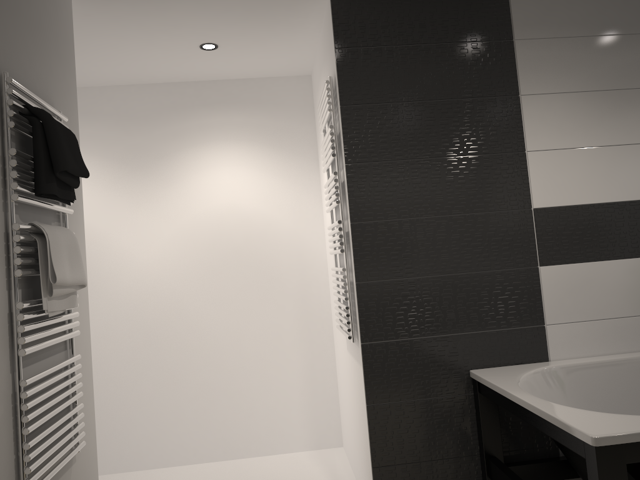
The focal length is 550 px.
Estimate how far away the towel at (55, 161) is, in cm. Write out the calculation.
Opposite edges: (49, 113), (64, 202)
Physical size ≈ 31.4 cm
Size in pixels = √((64 − 49)² + (202 − 113)²) = 90 px
Depth = focal length × physical size ÷ size in pixels = 550 × 31.4 ÷ 90 = 191.9 cm
